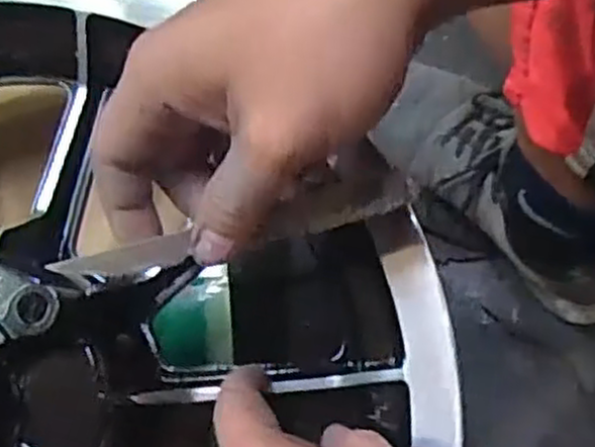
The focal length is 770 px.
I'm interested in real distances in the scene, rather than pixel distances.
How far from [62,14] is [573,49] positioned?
24.7 centimetres

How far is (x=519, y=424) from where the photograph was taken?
2.155 feet

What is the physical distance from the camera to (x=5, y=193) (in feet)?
1.64

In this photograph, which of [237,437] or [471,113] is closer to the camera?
[237,437]

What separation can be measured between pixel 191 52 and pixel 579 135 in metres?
0.22

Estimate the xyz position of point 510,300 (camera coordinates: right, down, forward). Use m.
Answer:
(0.192, 0.069, 0.686)

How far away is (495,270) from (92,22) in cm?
44.6

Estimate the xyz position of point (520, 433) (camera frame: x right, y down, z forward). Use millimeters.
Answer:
(192, 180, 655)

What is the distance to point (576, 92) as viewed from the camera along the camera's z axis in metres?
0.37

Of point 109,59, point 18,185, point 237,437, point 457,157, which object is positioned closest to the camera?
point 237,437

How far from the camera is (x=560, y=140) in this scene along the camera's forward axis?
400 millimetres

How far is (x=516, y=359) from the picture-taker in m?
0.67

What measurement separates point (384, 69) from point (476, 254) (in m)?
0.49

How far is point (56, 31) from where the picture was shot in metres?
0.39

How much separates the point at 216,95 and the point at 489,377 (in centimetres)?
49.7

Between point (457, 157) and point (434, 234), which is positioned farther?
point (434, 234)

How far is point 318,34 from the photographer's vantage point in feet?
0.76

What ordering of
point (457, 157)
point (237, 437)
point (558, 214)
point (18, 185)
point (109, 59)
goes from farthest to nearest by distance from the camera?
point (457, 157)
point (558, 214)
point (18, 185)
point (109, 59)
point (237, 437)

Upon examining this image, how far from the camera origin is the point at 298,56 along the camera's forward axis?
231mm

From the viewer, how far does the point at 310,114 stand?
0.23 metres

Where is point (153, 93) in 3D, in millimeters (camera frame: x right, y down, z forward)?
(-47, -43, 254)

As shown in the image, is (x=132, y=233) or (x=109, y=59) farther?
(x=109, y=59)

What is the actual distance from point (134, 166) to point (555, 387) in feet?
1.64
